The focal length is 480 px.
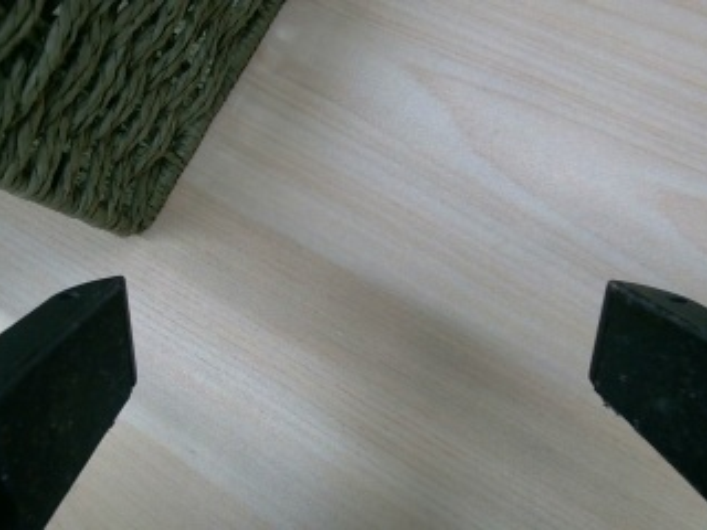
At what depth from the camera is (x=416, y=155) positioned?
15.6 centimetres

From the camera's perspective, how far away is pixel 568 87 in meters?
0.154

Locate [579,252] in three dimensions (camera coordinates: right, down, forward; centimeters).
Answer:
(6.7, -0.4, 14.8)

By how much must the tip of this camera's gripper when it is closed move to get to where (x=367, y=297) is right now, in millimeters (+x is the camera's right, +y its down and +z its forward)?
(4, 4, 39)

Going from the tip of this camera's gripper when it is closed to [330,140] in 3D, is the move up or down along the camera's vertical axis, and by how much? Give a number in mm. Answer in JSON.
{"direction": "up", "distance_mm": 48}

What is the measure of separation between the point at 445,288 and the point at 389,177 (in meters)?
0.039

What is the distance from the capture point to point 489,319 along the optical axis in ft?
0.484

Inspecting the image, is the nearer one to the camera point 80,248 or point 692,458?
point 692,458

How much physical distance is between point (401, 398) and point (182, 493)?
0.077 m

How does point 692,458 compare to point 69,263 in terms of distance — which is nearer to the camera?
point 692,458

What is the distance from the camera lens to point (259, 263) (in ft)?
0.513

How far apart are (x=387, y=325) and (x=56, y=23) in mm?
114

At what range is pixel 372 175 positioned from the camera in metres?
0.156

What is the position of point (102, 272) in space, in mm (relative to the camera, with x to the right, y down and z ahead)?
(-88, 3, 162)

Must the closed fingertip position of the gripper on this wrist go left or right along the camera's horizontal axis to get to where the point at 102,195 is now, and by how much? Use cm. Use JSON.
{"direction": "left", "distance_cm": 7.2}

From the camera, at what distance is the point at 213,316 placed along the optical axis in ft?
0.512

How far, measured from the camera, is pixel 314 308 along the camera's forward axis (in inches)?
6.03

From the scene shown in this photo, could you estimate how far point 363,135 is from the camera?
0.518 ft

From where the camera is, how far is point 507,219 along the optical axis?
0.495 ft

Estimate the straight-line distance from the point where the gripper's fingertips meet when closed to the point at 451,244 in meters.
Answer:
0.050

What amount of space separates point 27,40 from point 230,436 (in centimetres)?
11.9

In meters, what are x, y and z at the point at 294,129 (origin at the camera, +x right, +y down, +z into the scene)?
(-0.020, -0.046, 0.161)

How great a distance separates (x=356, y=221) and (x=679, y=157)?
0.097 meters
